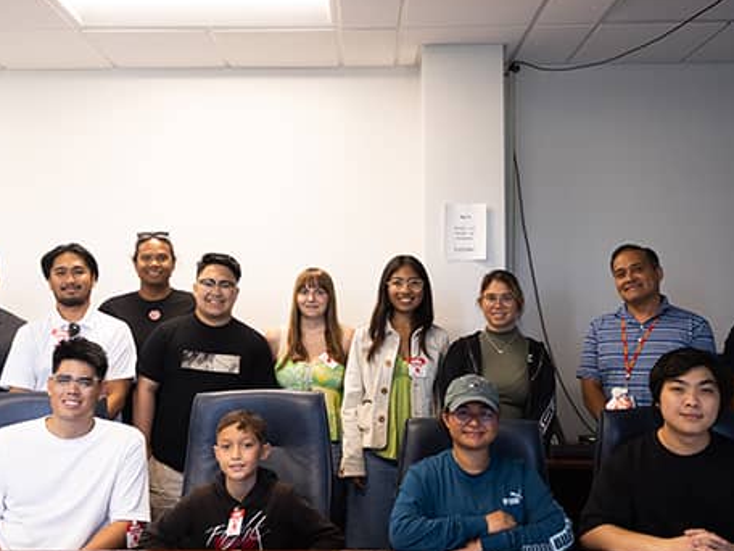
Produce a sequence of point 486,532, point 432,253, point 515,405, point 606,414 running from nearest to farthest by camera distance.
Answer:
1. point 486,532
2. point 606,414
3. point 515,405
4. point 432,253

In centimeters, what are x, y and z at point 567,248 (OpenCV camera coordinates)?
(106, -14, 448)

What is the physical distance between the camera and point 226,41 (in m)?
4.02

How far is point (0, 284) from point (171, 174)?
109cm

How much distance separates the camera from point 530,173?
4.51 m

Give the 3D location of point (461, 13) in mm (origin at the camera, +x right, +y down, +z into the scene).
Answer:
(413, -1150, 3729)

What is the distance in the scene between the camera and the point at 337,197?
176 inches

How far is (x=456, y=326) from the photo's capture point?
13.6 feet

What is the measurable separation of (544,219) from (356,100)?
3.90 feet

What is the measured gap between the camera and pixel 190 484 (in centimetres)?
244

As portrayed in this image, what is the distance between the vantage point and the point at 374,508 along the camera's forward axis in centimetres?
328

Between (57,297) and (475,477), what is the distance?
178 centimetres

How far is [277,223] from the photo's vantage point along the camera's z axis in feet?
14.7

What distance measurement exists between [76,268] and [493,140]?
6.87 ft

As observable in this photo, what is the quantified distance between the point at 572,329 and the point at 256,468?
258 centimetres

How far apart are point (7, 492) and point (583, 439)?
2.79 metres

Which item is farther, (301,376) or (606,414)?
(301,376)

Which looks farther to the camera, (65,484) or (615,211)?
(615,211)

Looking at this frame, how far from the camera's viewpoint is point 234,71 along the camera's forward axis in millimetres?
4477

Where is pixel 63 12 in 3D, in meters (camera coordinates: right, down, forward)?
(-1.32, -1.14, 3.64)

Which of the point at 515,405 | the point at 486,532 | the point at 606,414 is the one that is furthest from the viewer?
the point at 515,405

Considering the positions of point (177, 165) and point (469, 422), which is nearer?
point (469, 422)

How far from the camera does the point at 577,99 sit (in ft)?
14.8
